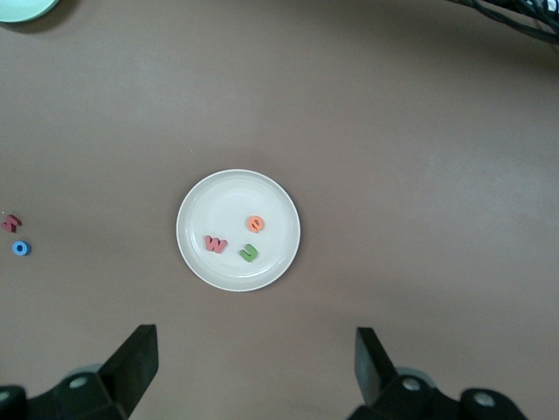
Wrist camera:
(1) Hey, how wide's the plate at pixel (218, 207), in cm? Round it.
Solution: about 20 centimetres
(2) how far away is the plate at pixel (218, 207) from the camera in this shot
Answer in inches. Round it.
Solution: about 22 inches
